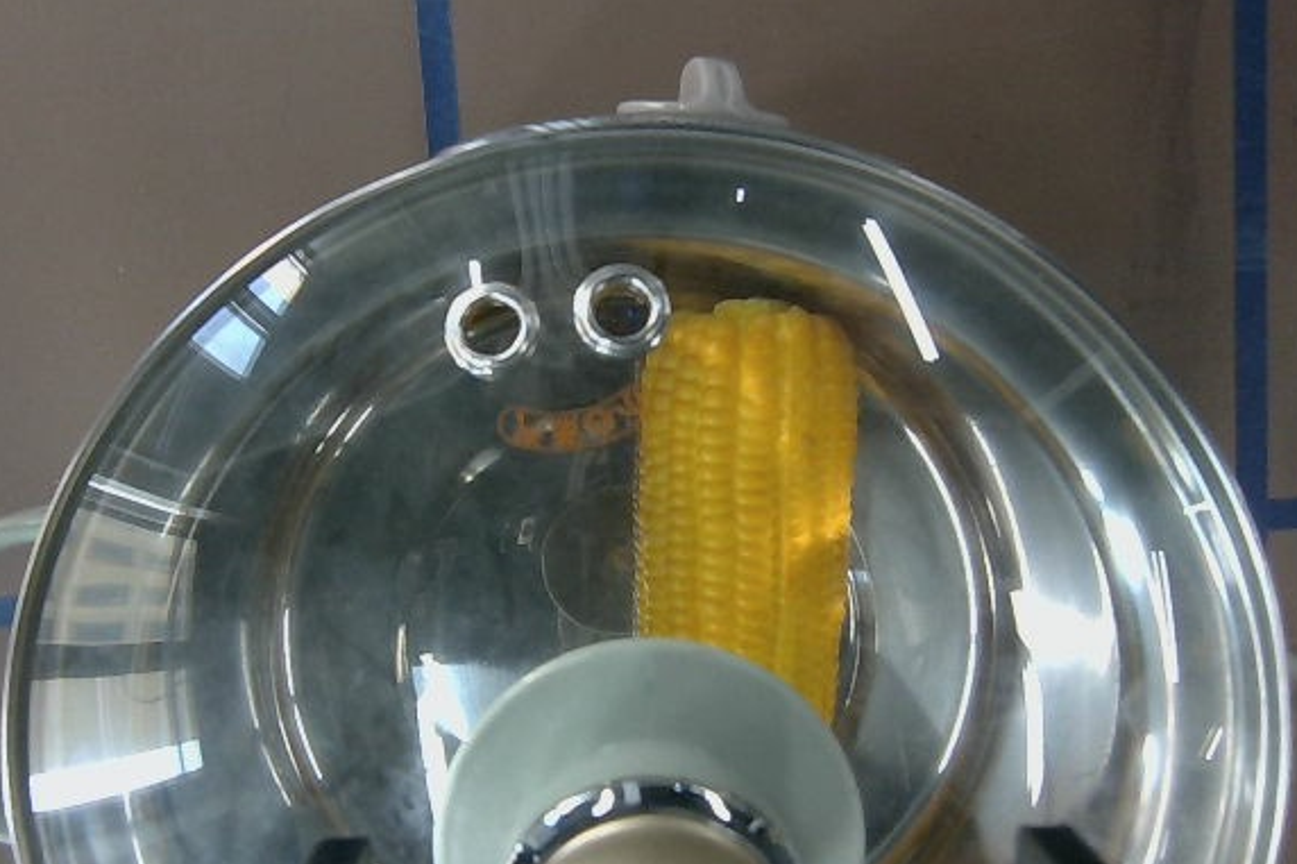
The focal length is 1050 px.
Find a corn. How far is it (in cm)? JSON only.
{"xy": [747, 407], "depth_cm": 22.5}
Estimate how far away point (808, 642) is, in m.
0.24
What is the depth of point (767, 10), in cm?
30.8
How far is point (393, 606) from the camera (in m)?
0.27
